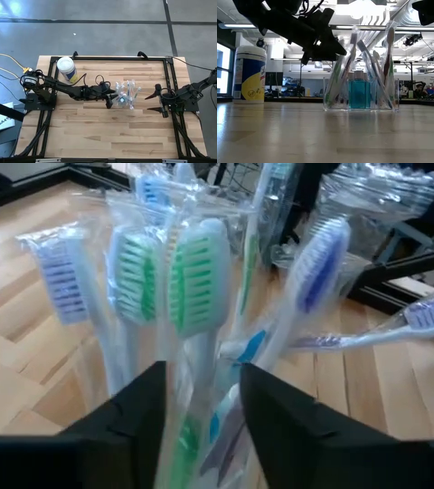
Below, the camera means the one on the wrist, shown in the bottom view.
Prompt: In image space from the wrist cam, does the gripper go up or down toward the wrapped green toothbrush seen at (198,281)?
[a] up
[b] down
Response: a

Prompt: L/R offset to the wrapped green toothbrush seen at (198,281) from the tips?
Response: 4 mm to the left.

